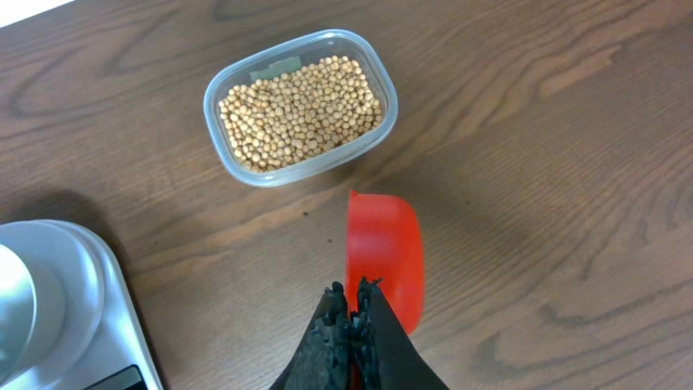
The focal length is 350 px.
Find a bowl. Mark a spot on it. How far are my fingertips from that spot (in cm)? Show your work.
Where the fingertips would meet: pixel (342, 322), depth ≈ 9.5 cm
Bowl: pixel (330, 42), depth ≈ 32.2 cm
Forward = object depth - fingertip depth = 32.2 - 9.5 = 22.7 cm
Right of the fingertips ≈ -1.1 cm
Down from the fingertips ≈ -17.3 cm
Distance = √(forward² + right² + down²) = √(22.7² + (-1.1)² + (-17.3)²) = 28.6 cm
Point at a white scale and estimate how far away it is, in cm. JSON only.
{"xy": [97, 359], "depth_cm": 29.5}
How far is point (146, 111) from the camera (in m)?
0.375
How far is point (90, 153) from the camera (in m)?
0.362
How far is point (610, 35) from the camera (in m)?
0.414
